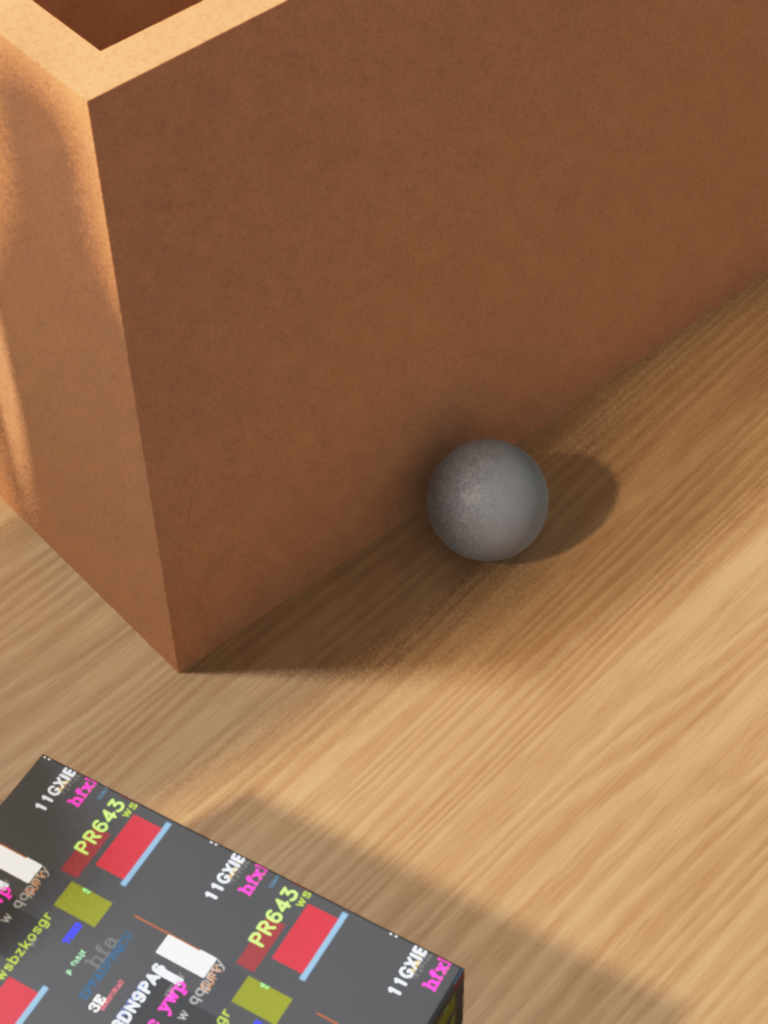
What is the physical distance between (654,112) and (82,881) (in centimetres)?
30.0

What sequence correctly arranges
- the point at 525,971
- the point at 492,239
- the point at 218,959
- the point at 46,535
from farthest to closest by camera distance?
the point at 46,535
the point at 492,239
the point at 525,971
the point at 218,959

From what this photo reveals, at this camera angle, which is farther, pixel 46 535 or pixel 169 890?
pixel 46 535

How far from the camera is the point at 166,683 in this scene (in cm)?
60.0

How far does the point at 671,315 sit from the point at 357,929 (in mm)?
303

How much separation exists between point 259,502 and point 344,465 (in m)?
0.035

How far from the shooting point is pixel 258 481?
572 millimetres

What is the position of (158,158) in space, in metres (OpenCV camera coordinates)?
(-0.055, -0.086, 0.464)

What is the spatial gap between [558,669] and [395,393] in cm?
10.1

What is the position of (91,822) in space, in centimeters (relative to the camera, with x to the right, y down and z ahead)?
(-7.5, 7.9, 48.7)

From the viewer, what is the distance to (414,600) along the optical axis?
621 mm

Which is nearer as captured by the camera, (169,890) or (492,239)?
(169,890)

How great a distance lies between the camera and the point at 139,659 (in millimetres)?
606

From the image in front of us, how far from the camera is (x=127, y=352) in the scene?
1.631 feet

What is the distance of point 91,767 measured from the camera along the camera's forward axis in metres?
0.580

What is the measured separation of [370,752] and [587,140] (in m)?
0.199

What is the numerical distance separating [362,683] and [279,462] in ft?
0.253

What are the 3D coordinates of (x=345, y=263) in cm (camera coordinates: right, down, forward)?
(-1.1, -7.0, 53.9)

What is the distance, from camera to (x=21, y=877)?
477 millimetres

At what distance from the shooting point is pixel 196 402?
0.529 meters

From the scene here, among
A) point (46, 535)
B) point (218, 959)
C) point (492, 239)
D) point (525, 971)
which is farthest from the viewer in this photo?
point (46, 535)

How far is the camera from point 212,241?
0.495 meters
